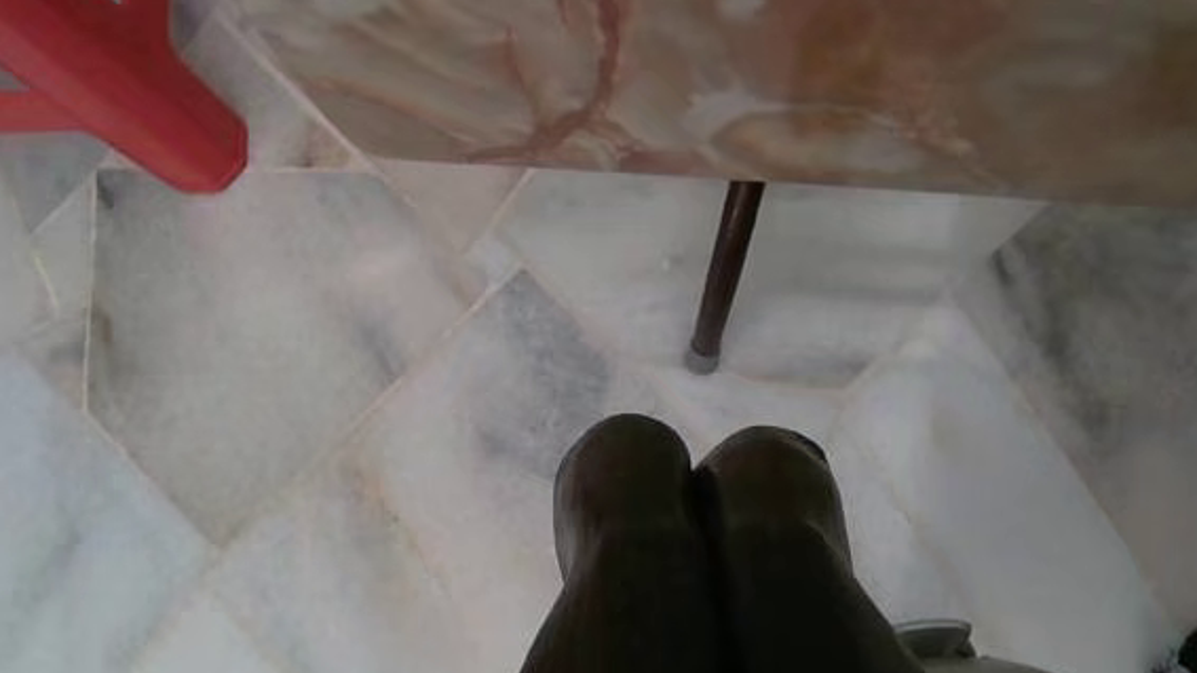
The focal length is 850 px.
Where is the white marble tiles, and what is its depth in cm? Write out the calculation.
Position in the image: (262, 361)
Edges: (104, 423), (364, 175)
Size in pixels = √((364 − 104)² + (423 − 175)²) = 359 px
Real size ≈ 29.7 cm
Depth = focal length × real size ÷ size in pixels = 850 × 29.7 ÷ 359 = 70.3 cm
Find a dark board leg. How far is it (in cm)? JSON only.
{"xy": [725, 275], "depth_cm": 54.1}
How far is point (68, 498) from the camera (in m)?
0.697
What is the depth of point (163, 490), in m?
0.689
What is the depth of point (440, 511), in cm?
66.6
